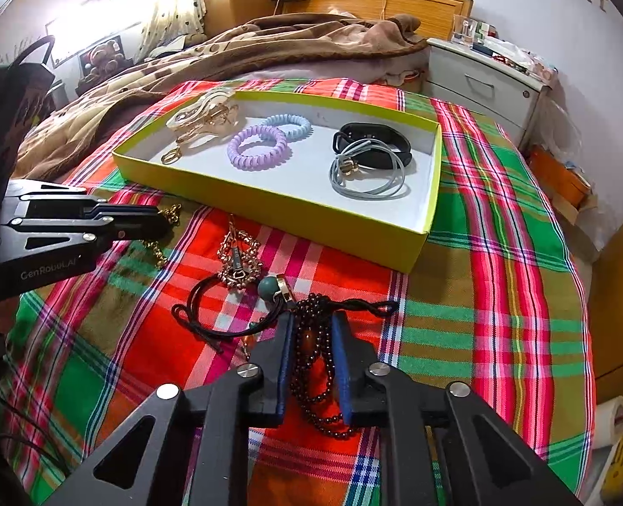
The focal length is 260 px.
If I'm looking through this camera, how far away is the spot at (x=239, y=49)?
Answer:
49.5 cm, roughly.
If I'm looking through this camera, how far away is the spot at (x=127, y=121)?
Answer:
41.8 cm, roughly.
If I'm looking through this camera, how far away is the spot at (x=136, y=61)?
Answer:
139.6 cm, roughly.
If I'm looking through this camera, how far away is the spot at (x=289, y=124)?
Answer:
25.0 cm, roughly.
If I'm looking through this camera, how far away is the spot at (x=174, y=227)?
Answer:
16.6 cm, roughly.
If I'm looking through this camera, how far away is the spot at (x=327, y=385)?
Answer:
10.8 cm, roughly.
